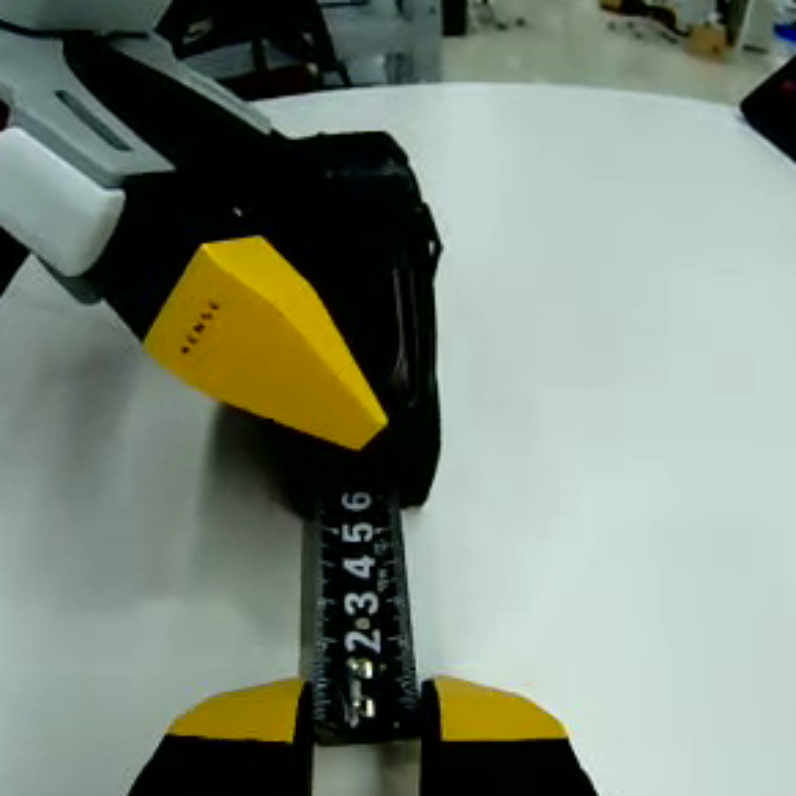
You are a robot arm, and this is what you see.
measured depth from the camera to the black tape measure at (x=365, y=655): 12 cm.
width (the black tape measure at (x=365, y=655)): 2 cm.
